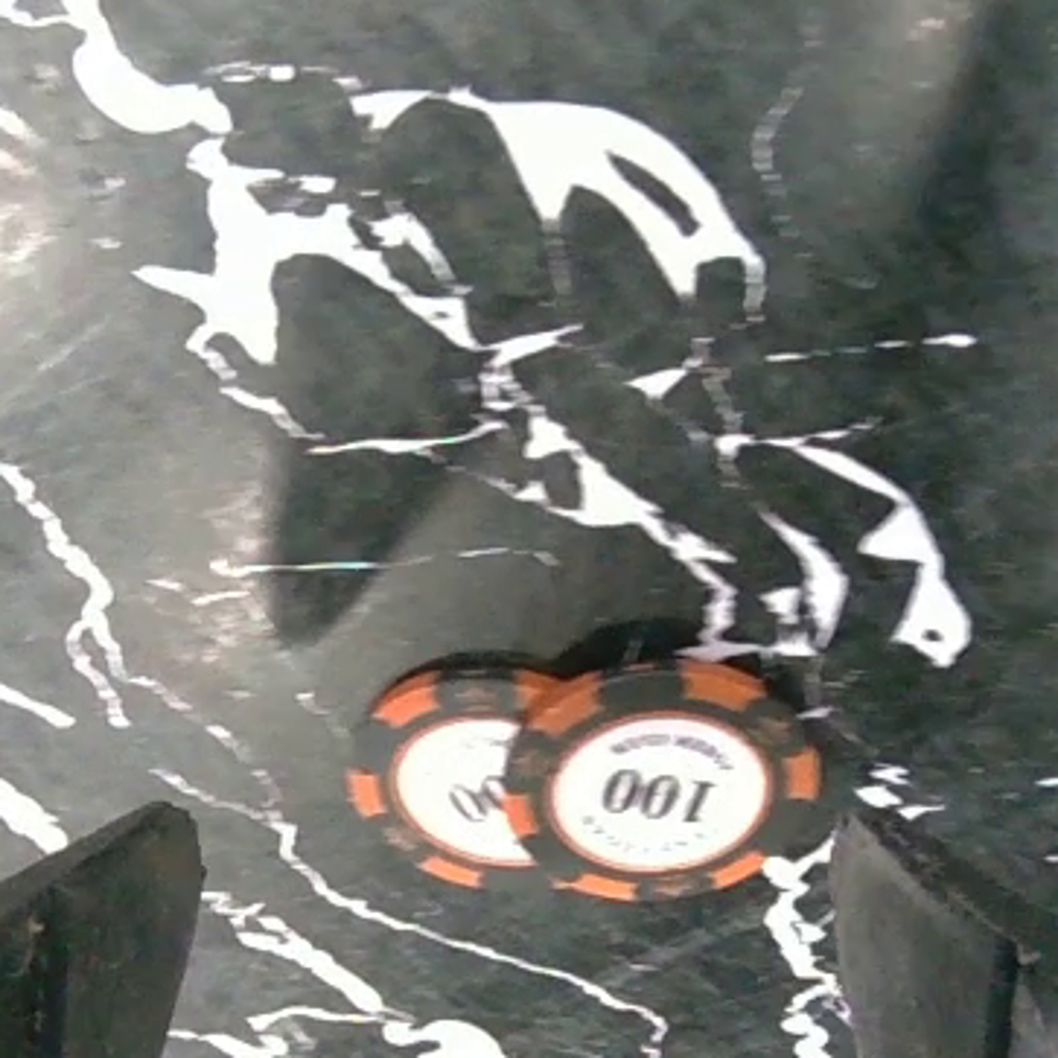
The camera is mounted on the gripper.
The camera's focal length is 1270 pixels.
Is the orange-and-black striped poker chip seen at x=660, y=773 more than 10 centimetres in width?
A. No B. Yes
A

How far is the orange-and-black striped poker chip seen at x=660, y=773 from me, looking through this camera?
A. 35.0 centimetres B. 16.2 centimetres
B

